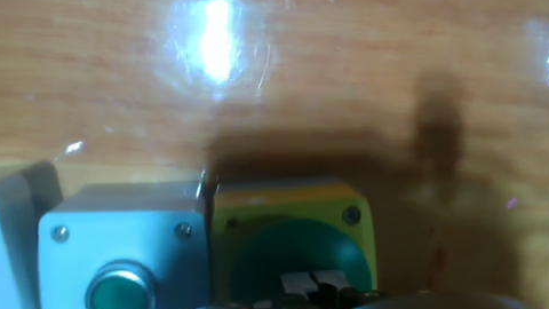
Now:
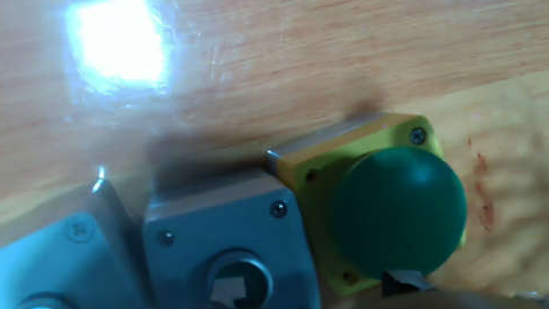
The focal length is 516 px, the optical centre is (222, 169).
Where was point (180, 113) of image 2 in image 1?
[141, 121]
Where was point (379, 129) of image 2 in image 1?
[315, 195]
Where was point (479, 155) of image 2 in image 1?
[439, 249]
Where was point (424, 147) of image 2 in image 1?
[356, 226]
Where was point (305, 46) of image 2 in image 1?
[285, 90]
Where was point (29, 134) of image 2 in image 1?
out of view
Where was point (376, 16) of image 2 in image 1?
[365, 80]
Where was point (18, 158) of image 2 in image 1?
out of view
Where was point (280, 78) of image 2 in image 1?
[251, 114]
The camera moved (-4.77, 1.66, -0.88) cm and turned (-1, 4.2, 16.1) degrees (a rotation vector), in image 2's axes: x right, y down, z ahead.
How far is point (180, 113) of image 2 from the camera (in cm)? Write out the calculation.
In image 1: (141, 121)
Lens distortion: small
Without the rotation = (141, 121) rotated by (1, -4.2, -16.1) degrees = (90, 141)
Shift in x = 90 - 180 = -90 px
Pixels from centre = 90 - 222 = -132 px
Depth = (focal length · move right - pixels from centre · move ahead) / shift = (516 · (-4.77) - (-132) · (-0.88)) / (-90) = (-2461.32 - 116.16) / (-90) = -2577.48 / (-90) = 28.6 cm
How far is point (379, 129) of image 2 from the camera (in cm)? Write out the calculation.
In image 1: (315, 195)
Lens distortion: small
Without the rotation = (315, 195) rotated by (1, -4.2, -16.1) degrees = (279, 165)
Shift in x = 279 - 379 = -100 px
Pixels from centre = 279 - 222 = 57 px
Depth = (focal length · move right - pixels from centre · move ahead) / shift = (516 · (-4.77) - 57 · (-0.88)) / (-100) = (-2461.32 - (-50.16)) / (-100) = -2411.16 / (-100) = 24.1 cm
